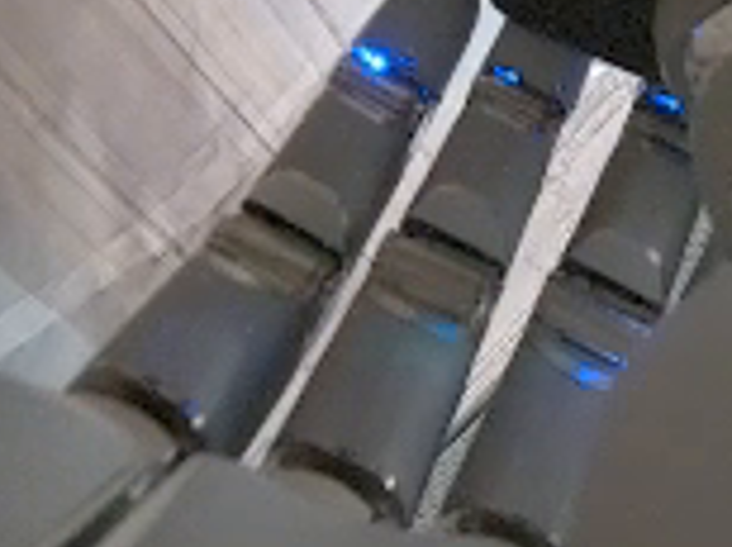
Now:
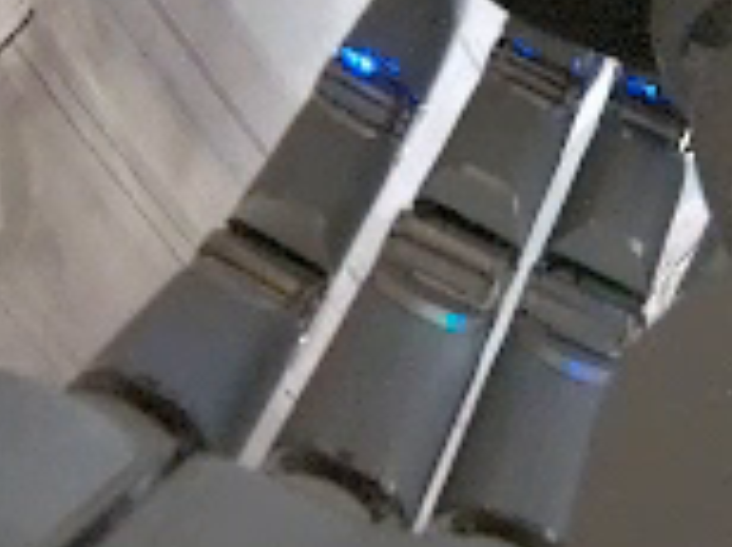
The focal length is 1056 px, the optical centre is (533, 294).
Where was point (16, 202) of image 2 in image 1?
out of view
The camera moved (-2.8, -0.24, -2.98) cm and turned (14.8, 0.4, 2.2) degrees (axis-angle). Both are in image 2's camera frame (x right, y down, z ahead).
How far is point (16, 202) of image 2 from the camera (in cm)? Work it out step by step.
Match in image 1: out of view, so can't triangulate
Estimated depth: about 42.2 cm
